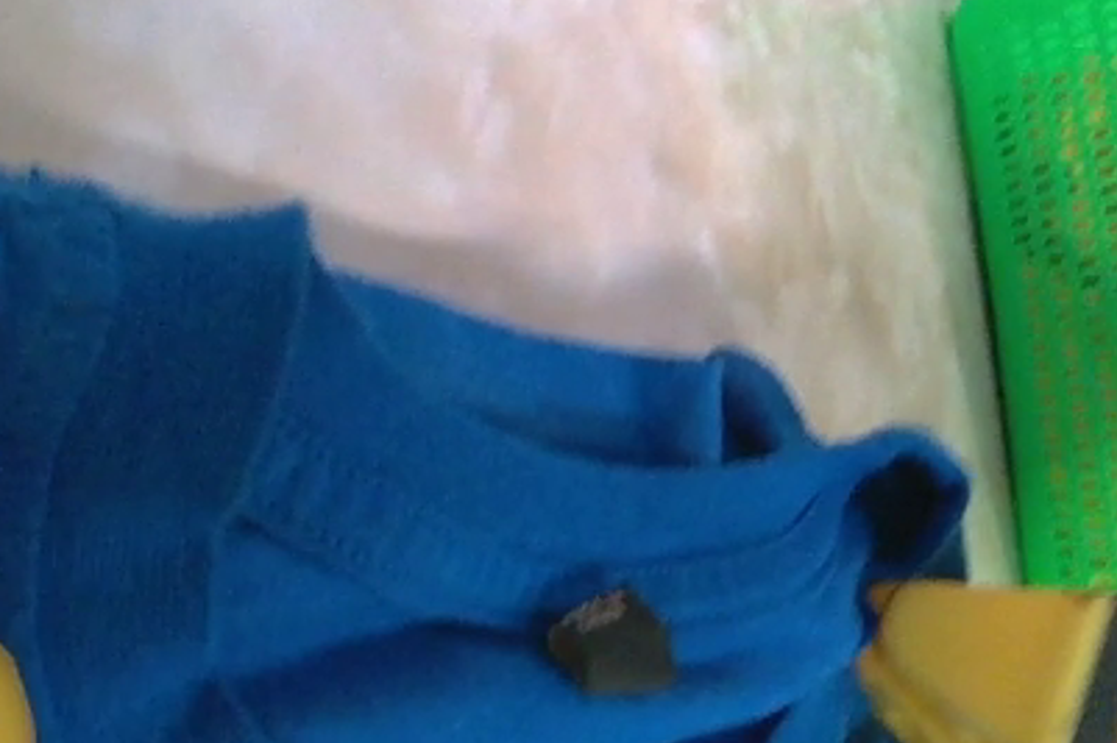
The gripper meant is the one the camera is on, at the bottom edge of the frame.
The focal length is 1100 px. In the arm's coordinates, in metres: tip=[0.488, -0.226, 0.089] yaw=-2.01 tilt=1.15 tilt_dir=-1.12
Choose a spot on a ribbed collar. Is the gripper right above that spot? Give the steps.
Ribbed collar: pixel (472, 538)
Going straight down, the gripper lands at: (226, 701)
Error right in the image ≈ 0.035 m
Error up in the image ≈ 0.022 m
Image right, in the arm's axes = (cos(yaw), sin(yaw)) = (cos(-2.01), sin(-2.01)) = (-0.425, -0.905)
Image up, in the arm's axes = (-sin(yaw), cos(yaw)) = (0.905, -0.425)
Move = error right × image right + error up × image up = 0.035 × (-0.425, -0.905) + 0.022 × (0.905, -0.425) = (0.005, -0.041) m
Goal = tip + move = (0.488, -0.226) + (0.005, -0.041) = (0.493, -0.267) m
Distance to move = √(0.005² + (-0.041)²) = 0.041 m
Lined up (within 0.02 m)? 0.041 ≥ 0.02, so no
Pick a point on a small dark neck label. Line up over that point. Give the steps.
Small dark neck label: pixel (611, 638)
Going straight down, the gripper lands at: (226, 701)
Error right in the image ≈ 0.057 m
Error up in the image ≈ 0.009 m
Image right, in the arm's axes = (cos(yaw), sin(yaw)) = (cos(-2.01), sin(-2.01)) = (-0.425, -0.905)
Image up, in the arm's axes = (-sin(yaw), cos(yaw)) = (0.905, -0.425)
Move = error right × image right + error up × image up = 0.057 × (-0.425, -0.905) + 0.009 × (0.905, -0.425) = (-0.016, -0.055) m
Goal = tip + move = (0.488, -0.226) + (-0.016, -0.055) = (0.472, -0.281) m
Distance to move = √((-0.016)² + (-0.055)²) = 0.057 m
Lined up before moving (within 0.02 m)? 0.057 ≥ 0.02, so no
